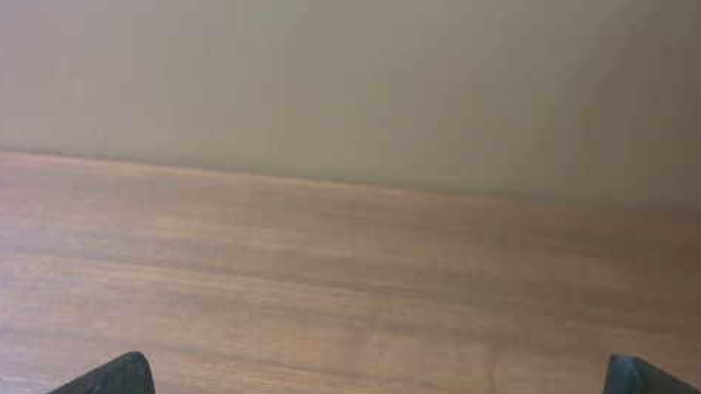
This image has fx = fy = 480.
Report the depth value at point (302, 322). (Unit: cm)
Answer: Looking through the camera, point (302, 322) is about 38.2 cm away.
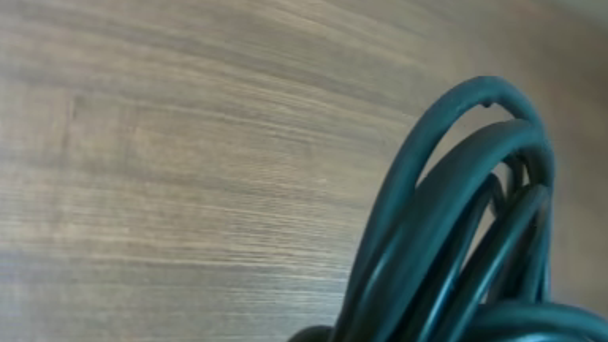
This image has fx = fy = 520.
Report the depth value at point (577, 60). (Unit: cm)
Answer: Looking through the camera, point (577, 60) is about 67.8 cm away.
